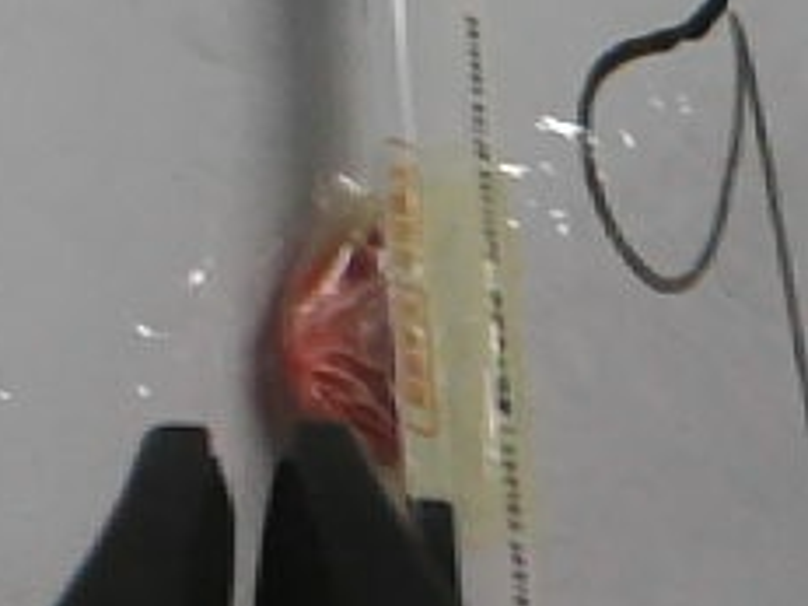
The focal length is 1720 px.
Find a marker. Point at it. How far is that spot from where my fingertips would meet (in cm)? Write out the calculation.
Where the fingertips would meet: at (251, 550), depth ≈ 11.6 cm
Marker: at (445, 236), depth ≈ 20.7 cm
Forward = object depth − fingertip depth = 20.7 − 11.6 = 9.1 cm
Right of the fingertips ≈ 2.3 cm
Down from the fingertips ≈ -1.2 cm
Total distance = √(forward² + right² + down²) = √(9.1² + 2.3² + (-1.2)²) = 9.5 cm
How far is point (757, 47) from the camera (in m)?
0.277
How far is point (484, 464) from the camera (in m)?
0.207
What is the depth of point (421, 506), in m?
0.205
